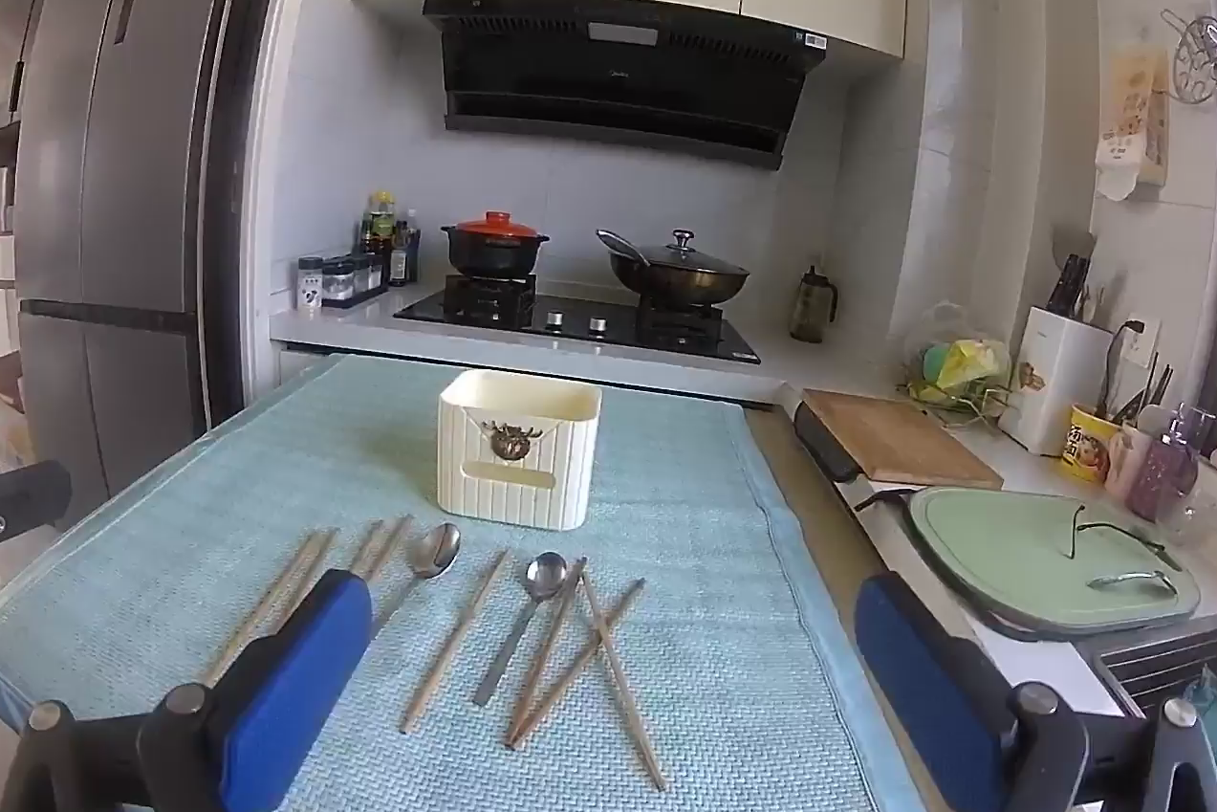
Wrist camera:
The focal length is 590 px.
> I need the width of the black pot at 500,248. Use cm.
The black pot at 500,248 measures 20 centimeters across.
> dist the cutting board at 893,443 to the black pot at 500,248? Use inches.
Straight-line distance, the cutting board at 893,443 to the black pot at 500,248: 35 inches.
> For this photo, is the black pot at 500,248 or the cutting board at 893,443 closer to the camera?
Checking the black pot at 500,248 against the cutting board at 893,443, the one with less depth is the cutting board.
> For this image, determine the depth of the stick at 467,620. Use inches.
The camera sees the stick at 467,620 at a depth of 17 inches.
